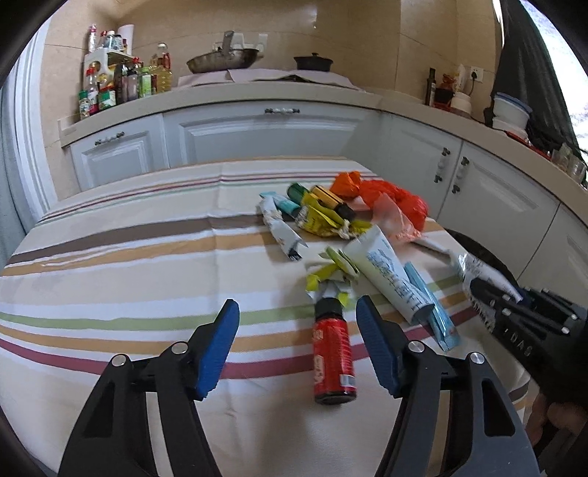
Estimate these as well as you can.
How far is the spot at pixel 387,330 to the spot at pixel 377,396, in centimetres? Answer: Roughly 6.6 cm in a straight line.
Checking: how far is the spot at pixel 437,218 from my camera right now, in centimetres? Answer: About 63.6 cm from the camera.
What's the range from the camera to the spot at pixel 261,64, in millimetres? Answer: 909 mm from the camera.
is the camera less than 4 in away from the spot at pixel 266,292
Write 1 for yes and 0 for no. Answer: 0
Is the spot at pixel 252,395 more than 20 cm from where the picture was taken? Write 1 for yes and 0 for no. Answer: 0
